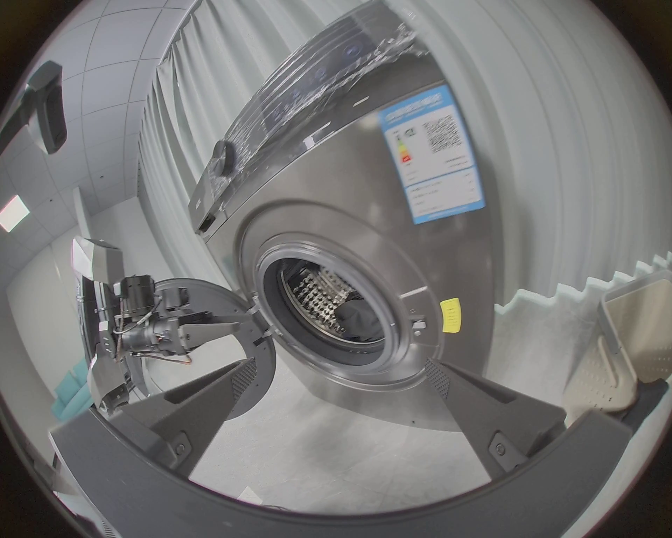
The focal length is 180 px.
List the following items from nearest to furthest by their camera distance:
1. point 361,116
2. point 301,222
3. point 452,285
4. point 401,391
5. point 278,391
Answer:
1. point 361,116
2. point 452,285
3. point 301,222
4. point 401,391
5. point 278,391

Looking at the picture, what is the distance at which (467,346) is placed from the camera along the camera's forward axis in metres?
0.20

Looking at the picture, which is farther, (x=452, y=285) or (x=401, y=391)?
(x=401, y=391)

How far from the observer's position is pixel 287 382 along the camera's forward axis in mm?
802

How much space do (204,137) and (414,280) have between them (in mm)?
1467

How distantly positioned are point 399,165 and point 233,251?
14.42 inches

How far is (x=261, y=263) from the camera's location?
0.34 metres

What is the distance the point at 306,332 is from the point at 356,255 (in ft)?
1.10

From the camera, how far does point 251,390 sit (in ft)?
1.43

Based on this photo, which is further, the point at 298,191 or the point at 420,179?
the point at 298,191

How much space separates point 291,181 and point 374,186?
0.344 ft

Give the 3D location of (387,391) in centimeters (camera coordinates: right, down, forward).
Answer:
(11.5, 28.1, 35.7)

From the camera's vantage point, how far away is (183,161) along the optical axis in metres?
1.01

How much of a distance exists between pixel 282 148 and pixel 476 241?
232 millimetres

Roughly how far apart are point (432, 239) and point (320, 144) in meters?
0.15

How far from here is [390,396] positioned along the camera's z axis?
365 mm

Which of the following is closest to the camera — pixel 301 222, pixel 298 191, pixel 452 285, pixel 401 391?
pixel 452 285

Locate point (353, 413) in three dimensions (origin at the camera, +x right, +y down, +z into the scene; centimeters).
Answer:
(6.0, 52.6, 54.9)

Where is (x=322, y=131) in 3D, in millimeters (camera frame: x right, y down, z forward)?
(-15, -139, 158)

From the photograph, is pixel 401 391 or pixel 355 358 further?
pixel 355 358

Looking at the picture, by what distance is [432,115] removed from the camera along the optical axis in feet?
0.36

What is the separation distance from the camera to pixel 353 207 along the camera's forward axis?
0.627ft

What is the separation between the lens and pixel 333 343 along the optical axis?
47.1 cm
